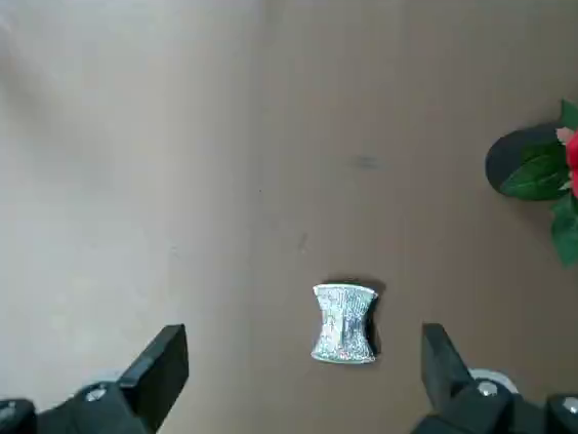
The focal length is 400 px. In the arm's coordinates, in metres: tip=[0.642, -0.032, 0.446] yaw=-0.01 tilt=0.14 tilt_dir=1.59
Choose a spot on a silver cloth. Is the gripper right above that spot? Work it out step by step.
Silver cloth: pixel (344, 303)
Where the gripper would land: (326, 232)
Gap right in the image ≈ 0.027 m
Gap up in the image ≈ -0.104 m
Image right, in the arm's axes = (cos(yaw), sin(yaw)) = (cos(-0.01), sin(-0.01)) = (1.000, -0.010)
Image up, in the arm's axes = (-sin(yaw), cos(yaw)) = (0.010, 1.000)
Move = gap right · image right + gap up · image up = 0.027 · (1.000, -0.010) + (-0.104) · (0.010, 1.000) = (0.026, -0.104) m
Goal = tip + move = (0.642, -0.032) + (0.026, -0.104) = (0.668, -0.136) m
Length of the move = √(0.026² + (-0.104)²) = 0.107 m
Lined up (within 0.02 m)? 0.107 ≥ 0.02, so no
